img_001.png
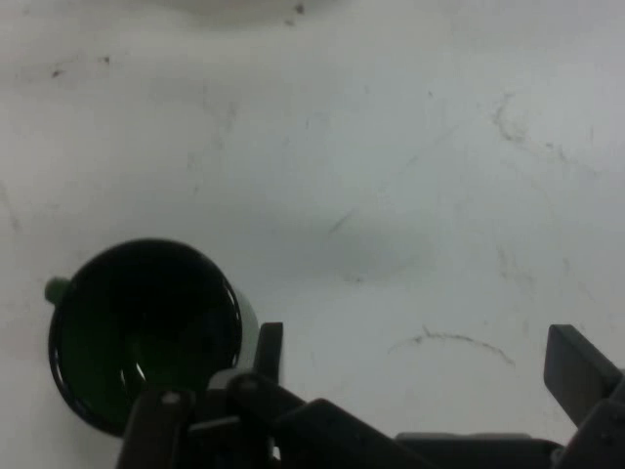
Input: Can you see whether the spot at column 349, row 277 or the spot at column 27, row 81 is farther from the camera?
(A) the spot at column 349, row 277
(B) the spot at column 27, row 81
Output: B
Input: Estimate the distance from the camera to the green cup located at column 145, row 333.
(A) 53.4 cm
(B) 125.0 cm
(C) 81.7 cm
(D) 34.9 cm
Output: D
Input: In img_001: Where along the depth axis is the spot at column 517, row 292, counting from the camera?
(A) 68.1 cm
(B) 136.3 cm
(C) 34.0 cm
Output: C
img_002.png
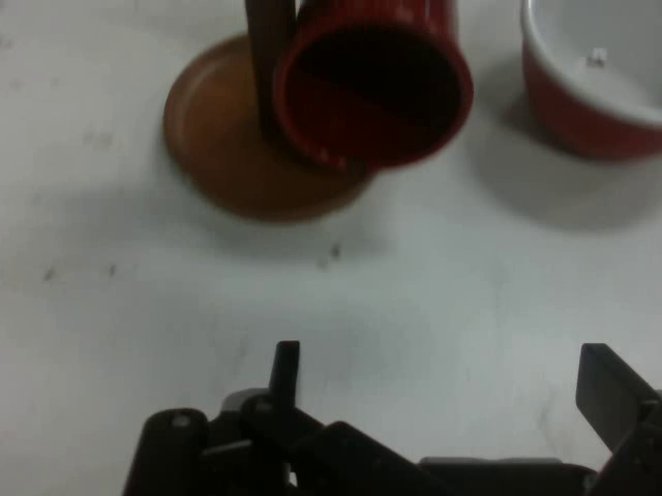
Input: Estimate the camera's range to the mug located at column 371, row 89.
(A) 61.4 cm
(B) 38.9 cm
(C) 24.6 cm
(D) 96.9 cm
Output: B
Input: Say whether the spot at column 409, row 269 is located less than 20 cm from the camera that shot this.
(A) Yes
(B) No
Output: B
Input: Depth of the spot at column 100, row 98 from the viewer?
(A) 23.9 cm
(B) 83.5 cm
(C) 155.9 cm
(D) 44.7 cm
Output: D
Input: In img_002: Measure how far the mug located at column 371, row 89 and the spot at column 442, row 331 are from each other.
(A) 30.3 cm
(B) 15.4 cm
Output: B
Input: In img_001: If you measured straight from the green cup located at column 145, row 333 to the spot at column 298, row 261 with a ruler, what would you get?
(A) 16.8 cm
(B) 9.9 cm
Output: B
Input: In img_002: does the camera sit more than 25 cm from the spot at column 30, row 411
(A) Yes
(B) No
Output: A
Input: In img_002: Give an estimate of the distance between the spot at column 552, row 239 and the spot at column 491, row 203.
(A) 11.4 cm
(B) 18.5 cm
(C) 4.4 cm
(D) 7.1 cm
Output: C
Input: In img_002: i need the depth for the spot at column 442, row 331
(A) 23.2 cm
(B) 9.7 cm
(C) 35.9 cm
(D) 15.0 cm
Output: C
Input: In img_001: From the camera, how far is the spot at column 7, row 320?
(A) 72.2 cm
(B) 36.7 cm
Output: B
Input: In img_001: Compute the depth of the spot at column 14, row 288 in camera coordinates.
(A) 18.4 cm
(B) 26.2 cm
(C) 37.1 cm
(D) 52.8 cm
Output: C
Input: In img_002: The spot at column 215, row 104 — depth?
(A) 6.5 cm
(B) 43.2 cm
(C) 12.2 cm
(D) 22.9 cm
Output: B
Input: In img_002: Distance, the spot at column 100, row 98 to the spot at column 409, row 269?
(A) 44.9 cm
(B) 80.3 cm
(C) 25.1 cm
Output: C
